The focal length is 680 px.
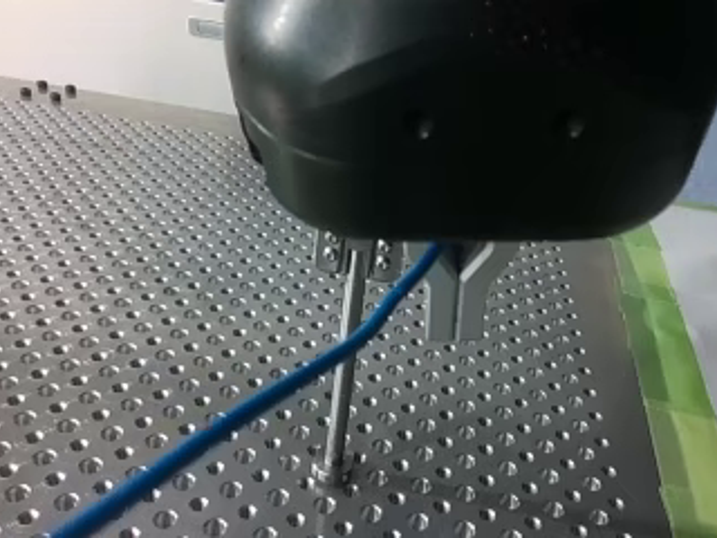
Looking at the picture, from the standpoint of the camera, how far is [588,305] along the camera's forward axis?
0.456 m

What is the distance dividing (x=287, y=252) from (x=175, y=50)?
0.791 meters

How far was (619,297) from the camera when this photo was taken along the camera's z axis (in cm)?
47.4

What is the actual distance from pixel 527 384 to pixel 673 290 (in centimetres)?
18.9

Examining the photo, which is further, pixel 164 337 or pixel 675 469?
pixel 164 337

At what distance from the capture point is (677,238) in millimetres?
580

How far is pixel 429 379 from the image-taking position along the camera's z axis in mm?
368

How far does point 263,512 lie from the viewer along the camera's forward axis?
28.1 cm

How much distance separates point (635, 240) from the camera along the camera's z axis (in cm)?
56.0

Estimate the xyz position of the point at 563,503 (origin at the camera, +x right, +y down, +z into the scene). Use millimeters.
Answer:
(92, 106, 300)

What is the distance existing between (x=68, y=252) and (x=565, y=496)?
33.1 cm

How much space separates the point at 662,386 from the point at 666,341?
0.053 meters

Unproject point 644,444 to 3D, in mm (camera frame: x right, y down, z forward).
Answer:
(147, 90, 340)

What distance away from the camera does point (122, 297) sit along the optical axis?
0.407 metres

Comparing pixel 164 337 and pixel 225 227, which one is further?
pixel 225 227

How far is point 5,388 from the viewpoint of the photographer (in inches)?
12.99

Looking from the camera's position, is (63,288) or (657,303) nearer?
(63,288)

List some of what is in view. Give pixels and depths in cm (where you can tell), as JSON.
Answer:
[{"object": "thin metal post", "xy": [341, 382], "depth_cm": 27.6}, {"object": "blue cable", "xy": [261, 404]}]
